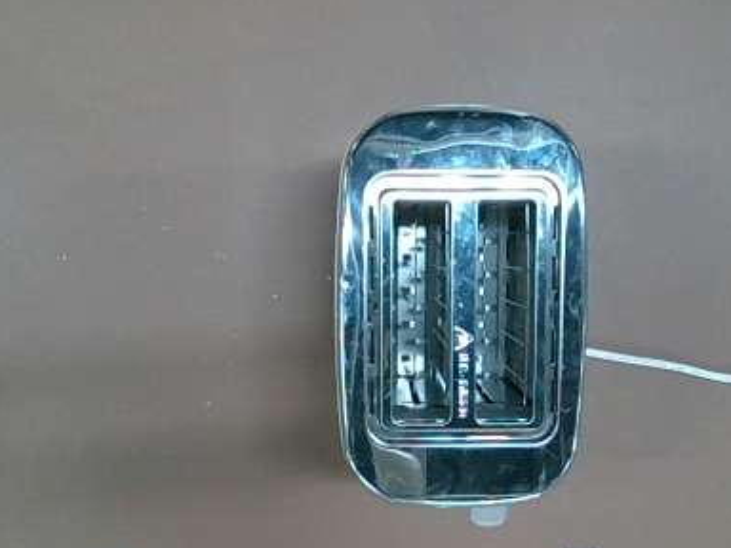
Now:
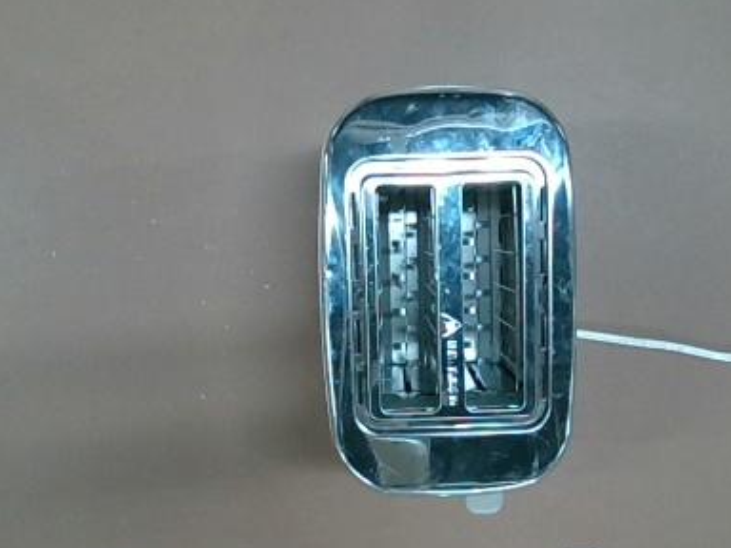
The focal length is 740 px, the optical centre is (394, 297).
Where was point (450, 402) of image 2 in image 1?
[460, 414]
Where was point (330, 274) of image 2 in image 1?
[346, 285]
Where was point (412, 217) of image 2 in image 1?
[421, 232]
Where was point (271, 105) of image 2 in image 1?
[285, 117]
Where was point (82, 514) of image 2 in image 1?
[82, 518]
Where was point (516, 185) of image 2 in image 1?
[531, 203]
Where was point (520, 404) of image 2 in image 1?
[529, 418]
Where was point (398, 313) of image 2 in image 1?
[407, 325]
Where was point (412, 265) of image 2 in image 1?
[420, 279]
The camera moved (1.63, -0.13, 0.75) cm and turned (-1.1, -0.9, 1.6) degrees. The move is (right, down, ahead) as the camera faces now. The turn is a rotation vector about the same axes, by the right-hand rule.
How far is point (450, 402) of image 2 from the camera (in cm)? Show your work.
In image 1: (460, 414)
Lens distortion: small
Without the rotation = (460, 414) rotated by (1.1, 0.9, -1.6) degrees = (475, 398)
Disparity in x = 475 - 450 = 25 px
Pixels from centre = 475 - 394 = 81 px
Depth = (focal length · move right - pixels from centre · move ahead) / disparity = (740 · 1.63 - 81 · 0.75) / 25 = (1206.2 - 60.75) / 25 = 1145.45 / 25 = 45.8 cm
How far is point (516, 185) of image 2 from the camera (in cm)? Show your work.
In image 1: (531, 203)
Lens distortion: small
Without the rotation = (531, 203) rotated by (1.1, 0.9, -1.6) degrees = (541, 184)
Disparity in x = 541 - 516 = 25 px
Pixels from centre = 541 - 394 = 147 px
Depth = (focal length · move right - pixels from centre · move ahead) / disparity = (740 · 1.63 - 147 · 0.75) / 25 = (1206.2 - 110.25) / 25 = 1095.95 / 25 = 43.8 cm
